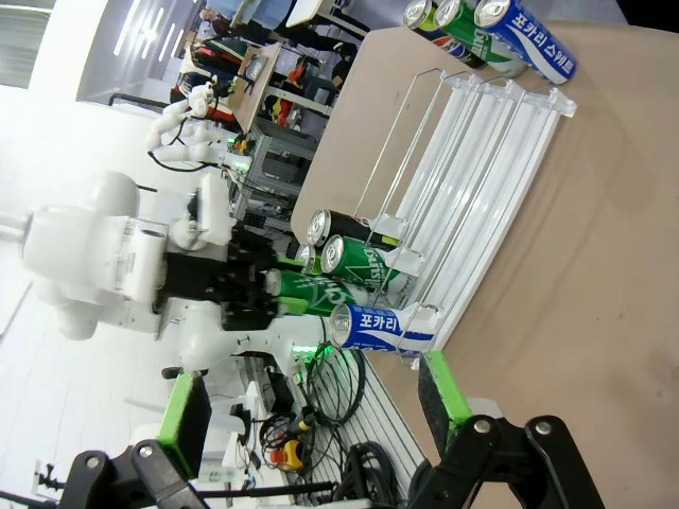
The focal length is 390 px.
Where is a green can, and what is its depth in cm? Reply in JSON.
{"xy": [354, 262], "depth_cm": 48.5}
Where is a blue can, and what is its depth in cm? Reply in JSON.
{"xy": [503, 18], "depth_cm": 30.7}
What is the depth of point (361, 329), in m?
0.432
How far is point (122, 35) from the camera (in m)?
3.759
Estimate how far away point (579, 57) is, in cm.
35.5
